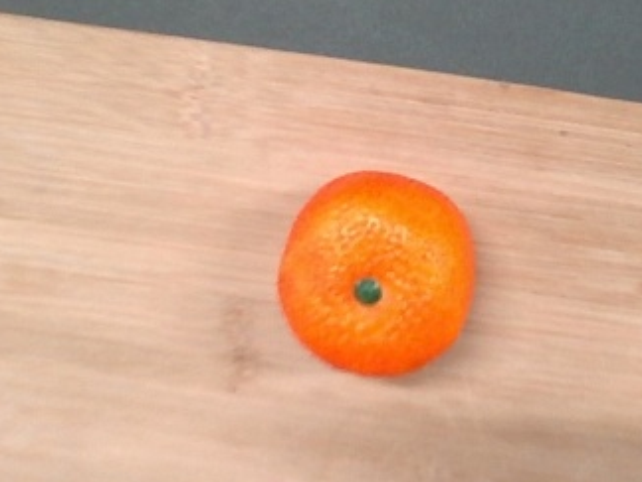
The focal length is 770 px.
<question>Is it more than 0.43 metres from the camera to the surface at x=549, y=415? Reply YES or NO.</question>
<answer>NO</answer>
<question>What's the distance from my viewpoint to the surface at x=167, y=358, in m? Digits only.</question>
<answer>0.304</answer>
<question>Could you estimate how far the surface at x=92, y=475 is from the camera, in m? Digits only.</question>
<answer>0.313</answer>
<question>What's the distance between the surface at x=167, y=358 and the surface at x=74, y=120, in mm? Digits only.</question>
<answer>95</answer>
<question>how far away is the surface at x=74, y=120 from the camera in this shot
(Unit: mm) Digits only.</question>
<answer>302</answer>
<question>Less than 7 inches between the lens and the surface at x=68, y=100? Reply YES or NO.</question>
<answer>NO</answer>
